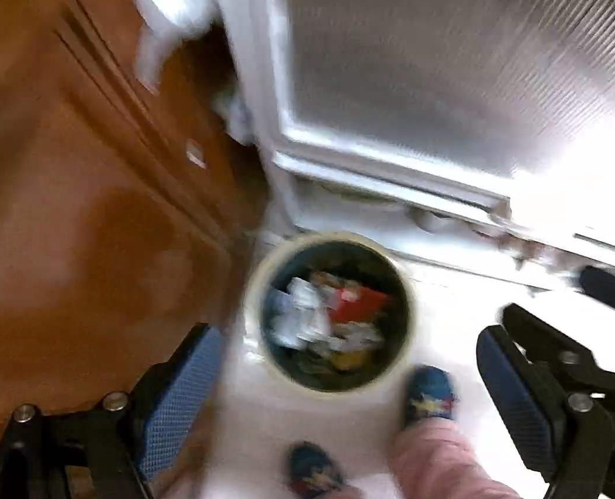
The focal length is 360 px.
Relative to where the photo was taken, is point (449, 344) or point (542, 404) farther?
point (449, 344)

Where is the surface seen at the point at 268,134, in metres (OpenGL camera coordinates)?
(-0.040, 0.113, -0.349)

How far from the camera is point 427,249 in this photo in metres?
0.68

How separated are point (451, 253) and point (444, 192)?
34.4 centimetres

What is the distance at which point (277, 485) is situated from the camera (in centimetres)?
68.7

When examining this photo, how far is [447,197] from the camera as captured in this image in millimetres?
383

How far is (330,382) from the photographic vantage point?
62.5 cm

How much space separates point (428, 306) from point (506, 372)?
0.71 metres

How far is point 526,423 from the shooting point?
0.07 metres

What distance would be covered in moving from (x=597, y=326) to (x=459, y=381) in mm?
405

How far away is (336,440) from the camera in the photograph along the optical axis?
704mm

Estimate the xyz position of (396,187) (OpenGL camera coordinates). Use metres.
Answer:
(0.096, 0.068, -0.388)

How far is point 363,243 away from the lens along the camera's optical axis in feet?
1.83

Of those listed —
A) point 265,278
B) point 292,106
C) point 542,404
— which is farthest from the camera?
point 265,278

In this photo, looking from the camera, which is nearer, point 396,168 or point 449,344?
point 396,168

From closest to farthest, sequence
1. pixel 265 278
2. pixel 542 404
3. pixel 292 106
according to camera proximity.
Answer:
pixel 542 404 < pixel 292 106 < pixel 265 278

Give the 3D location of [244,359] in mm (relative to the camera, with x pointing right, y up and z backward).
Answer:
(-138, -231, -742)

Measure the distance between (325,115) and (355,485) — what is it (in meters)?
0.74

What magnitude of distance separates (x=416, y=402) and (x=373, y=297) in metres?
0.25

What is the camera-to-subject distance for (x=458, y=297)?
754 millimetres

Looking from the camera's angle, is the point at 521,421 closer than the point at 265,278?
Yes

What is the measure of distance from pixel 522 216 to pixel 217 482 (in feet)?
2.63

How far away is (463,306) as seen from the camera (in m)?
0.75
